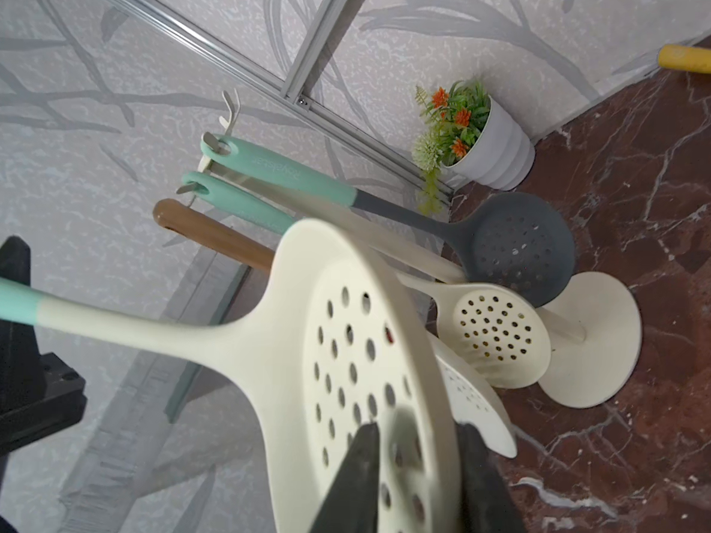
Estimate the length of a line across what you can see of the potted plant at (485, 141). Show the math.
Physical span ≈ 18.6 cm
Edges: (412, 152), (525, 135)
Apparent span = √((525 − 412)² + (152 − 135)²) = 114 px
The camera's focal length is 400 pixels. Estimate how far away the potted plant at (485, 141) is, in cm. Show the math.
Depth = focal length × physical span / apparent span = 400 × 18.6 / 114 = 65.3 cm
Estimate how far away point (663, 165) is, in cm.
45.2
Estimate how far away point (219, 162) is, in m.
0.27
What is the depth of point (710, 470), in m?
0.30
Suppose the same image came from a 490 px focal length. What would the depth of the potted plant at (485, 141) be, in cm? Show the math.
Depth = focal length × physical span / apparent span = 490 × 18.6 / 114 = 79.9 cm
